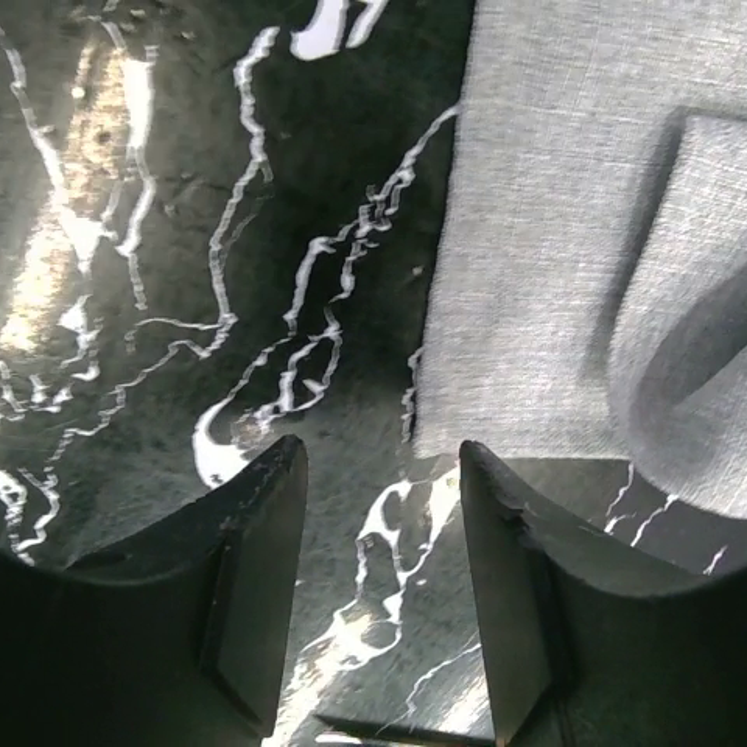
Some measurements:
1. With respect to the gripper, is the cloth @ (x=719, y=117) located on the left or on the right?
Right!
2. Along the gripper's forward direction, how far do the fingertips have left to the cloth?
63 millimeters ahead.
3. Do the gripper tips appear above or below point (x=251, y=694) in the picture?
The gripper tips appear above point (x=251, y=694) in the picture.
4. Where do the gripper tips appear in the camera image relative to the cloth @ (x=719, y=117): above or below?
The gripper tips appear below the cloth @ (x=719, y=117) in the camera image.
